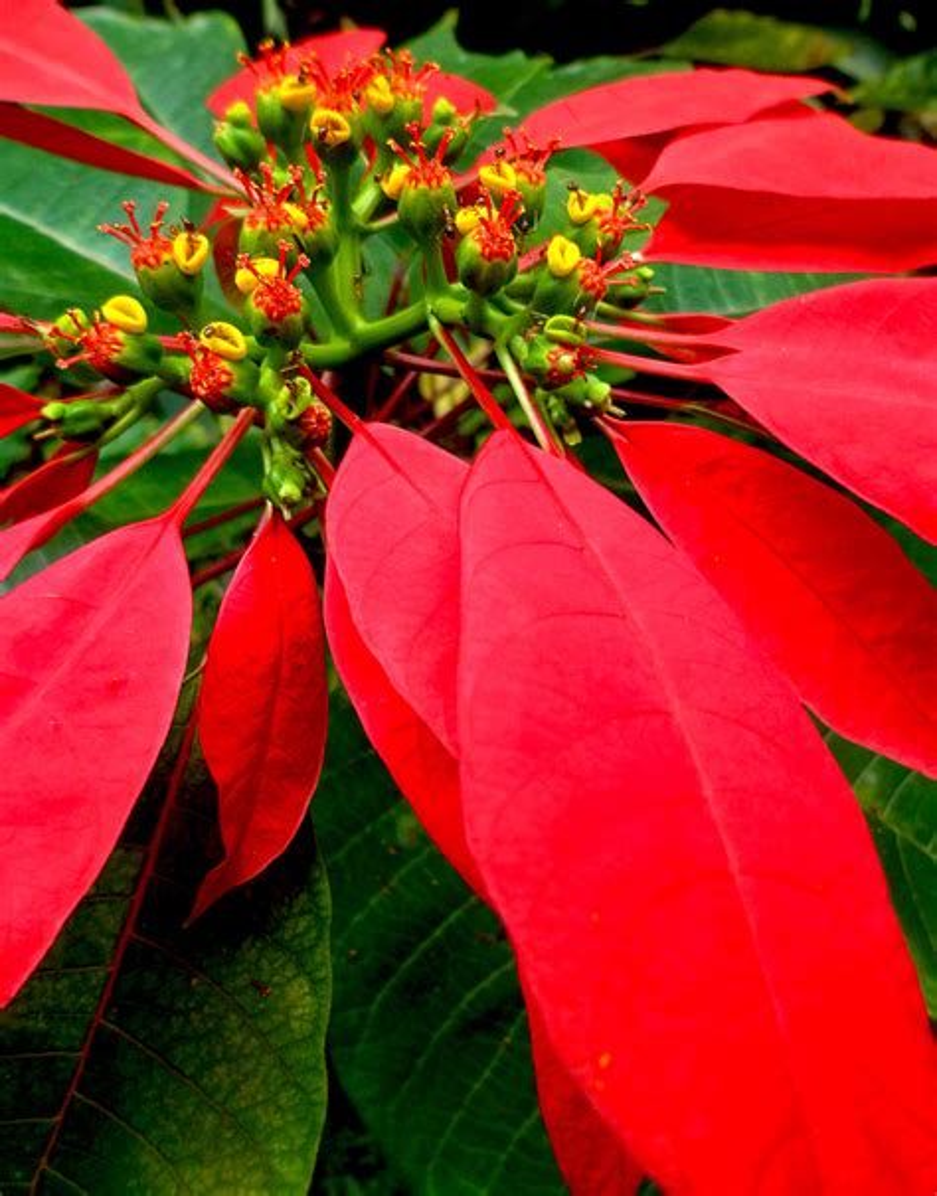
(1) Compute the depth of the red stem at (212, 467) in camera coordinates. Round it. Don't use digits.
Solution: twenty-five centimetres
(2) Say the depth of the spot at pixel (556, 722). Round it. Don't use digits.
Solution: nineteen centimetres
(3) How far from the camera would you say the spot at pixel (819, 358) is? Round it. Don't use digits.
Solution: twenty-three centimetres
